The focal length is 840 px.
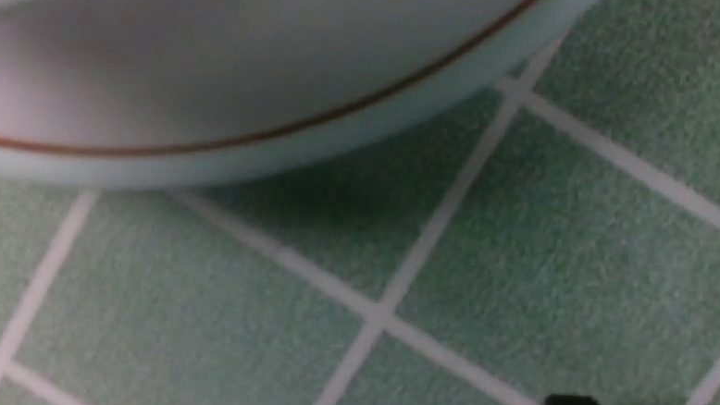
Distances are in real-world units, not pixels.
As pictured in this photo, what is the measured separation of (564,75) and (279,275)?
54 millimetres

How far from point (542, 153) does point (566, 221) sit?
11 millimetres

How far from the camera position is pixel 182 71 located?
0.12 metres

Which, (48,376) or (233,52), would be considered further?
(48,376)

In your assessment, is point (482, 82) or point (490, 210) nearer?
point (482, 82)

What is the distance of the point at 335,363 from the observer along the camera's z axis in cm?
13.5

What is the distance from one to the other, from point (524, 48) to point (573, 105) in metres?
0.02

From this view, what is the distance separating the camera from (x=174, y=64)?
116 millimetres

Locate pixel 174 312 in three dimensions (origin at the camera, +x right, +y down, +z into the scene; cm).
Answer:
(-3.0, 1.8, 13.8)

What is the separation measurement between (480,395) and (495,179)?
35 mm

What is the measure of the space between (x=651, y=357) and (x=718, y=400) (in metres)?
0.01

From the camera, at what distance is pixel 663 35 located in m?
0.12

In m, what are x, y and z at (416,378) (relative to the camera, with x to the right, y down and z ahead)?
(0.009, 0.028, 0.133)

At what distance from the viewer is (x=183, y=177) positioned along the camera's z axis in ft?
0.38

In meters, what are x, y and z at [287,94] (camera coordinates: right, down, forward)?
(-0.009, -0.014, 0.112)

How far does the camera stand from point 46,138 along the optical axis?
11.8 centimetres

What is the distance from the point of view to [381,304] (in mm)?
132

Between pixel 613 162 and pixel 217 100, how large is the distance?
58 millimetres

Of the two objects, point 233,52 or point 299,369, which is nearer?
point 233,52

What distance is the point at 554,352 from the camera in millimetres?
128

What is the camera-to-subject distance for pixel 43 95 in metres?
0.12
